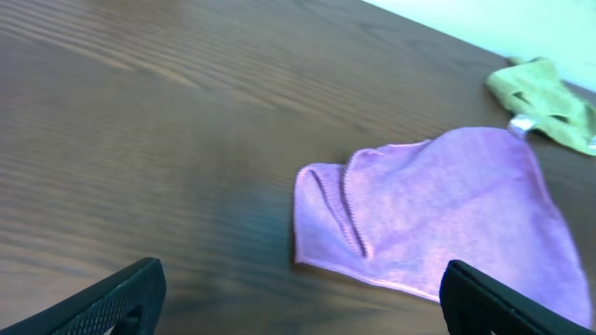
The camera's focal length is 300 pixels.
the cloth @ (429, 203) lateral side relative to the gripper	Right.
lens-to-cloth @ (429, 203) distance	30.2cm.
